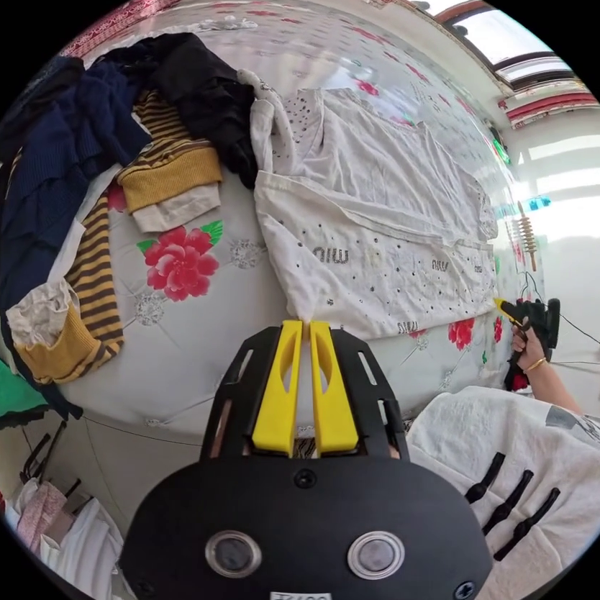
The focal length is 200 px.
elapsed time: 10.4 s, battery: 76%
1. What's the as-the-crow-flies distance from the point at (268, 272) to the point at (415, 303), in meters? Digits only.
0.244
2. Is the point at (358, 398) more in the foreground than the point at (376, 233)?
yes
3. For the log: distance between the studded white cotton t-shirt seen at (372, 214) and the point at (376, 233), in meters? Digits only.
0.030
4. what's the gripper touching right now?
the edge of the white garment
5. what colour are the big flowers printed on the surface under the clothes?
they're pinkish red.
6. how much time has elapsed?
10.4 s
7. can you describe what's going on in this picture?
a black gripper with yellow fingers is reaching over a pale, flower-patterned surface with clothes on it. a white garment with small dark dots and lettering is spread out in front of it, and a pile of dark and striped clothes sits to the left. a person's arm on the right is holding another black and yellow device.
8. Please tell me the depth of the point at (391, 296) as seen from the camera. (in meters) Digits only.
0.291
